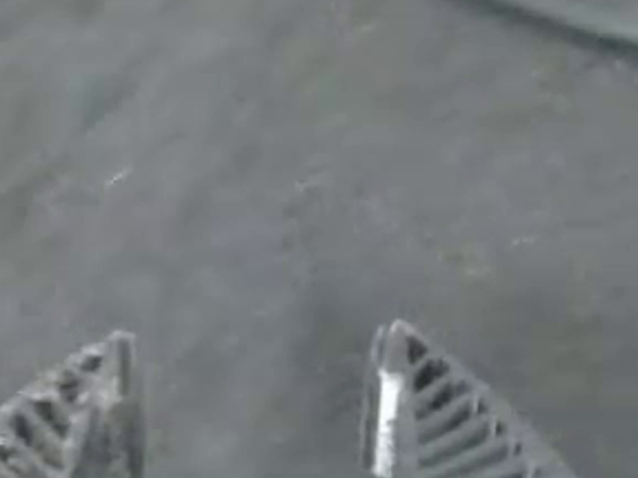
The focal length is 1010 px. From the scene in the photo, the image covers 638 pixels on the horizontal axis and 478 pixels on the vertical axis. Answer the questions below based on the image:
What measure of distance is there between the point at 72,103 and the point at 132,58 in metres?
0.012

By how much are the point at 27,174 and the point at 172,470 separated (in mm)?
52

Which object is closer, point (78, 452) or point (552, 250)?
point (78, 452)

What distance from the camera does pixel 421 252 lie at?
0.523ft

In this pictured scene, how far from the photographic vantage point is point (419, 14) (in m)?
0.165

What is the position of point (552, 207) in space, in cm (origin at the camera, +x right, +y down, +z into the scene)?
(3.6, -0.5, 16.1)

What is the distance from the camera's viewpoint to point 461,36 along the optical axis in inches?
6.47

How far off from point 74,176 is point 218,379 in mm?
40

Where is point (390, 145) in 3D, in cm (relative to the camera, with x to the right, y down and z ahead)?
(1.1, -1.5, 16.2)

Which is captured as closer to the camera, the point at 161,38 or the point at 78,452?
the point at 78,452

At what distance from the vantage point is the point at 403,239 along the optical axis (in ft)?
0.524

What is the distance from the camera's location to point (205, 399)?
0.155 metres

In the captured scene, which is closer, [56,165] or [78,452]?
[78,452]

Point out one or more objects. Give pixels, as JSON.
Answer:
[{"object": "black cable", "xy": [536, 7]}]

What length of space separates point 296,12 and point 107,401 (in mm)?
77

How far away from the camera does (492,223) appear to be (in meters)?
0.161

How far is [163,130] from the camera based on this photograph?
0.528ft

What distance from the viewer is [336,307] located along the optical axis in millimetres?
158
